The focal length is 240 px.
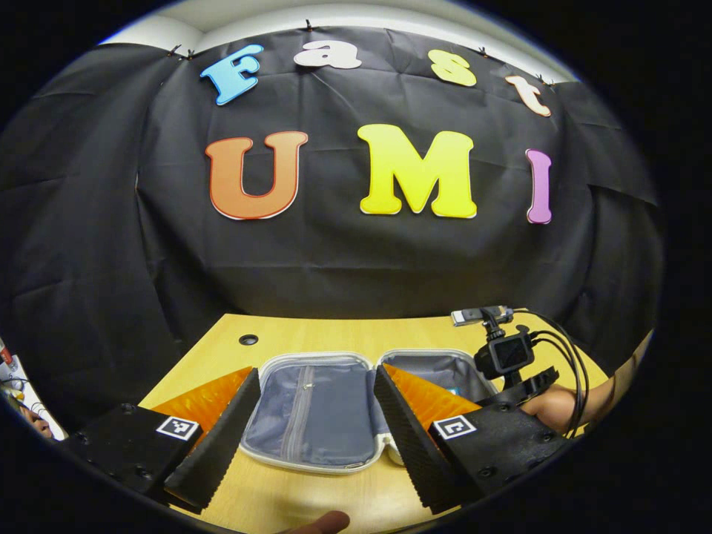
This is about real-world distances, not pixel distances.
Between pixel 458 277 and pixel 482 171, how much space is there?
0.37m

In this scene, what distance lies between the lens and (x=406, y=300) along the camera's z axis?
26.29 inches

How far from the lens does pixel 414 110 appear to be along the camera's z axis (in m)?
0.51

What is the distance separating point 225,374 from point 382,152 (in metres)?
0.70

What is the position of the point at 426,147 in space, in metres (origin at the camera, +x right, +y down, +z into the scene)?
(0.203, -0.368, 0.548)

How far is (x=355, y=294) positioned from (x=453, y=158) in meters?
0.53

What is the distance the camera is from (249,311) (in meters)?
0.65

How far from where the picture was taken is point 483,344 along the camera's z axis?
1.760 ft

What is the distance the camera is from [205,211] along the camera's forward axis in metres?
0.55

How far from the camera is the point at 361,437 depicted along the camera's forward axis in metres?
0.24

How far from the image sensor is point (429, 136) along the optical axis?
0.54 metres

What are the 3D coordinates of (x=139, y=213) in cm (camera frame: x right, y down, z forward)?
(-60.8, -18.3, 44.1)

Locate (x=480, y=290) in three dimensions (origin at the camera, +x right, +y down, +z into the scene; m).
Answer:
(0.400, 0.082, 0.675)

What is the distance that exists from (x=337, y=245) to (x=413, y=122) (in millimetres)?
456

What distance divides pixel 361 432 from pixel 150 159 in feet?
2.88

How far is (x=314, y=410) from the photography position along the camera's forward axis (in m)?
0.29

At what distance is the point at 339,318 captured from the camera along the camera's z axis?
667 millimetres

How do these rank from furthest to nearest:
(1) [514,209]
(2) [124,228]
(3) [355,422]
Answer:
(1) [514,209] → (2) [124,228] → (3) [355,422]

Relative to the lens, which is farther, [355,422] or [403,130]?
[403,130]

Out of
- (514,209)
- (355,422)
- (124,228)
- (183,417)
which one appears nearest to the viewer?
(183,417)

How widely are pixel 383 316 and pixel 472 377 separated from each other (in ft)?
1.16

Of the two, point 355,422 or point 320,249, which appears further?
point 320,249
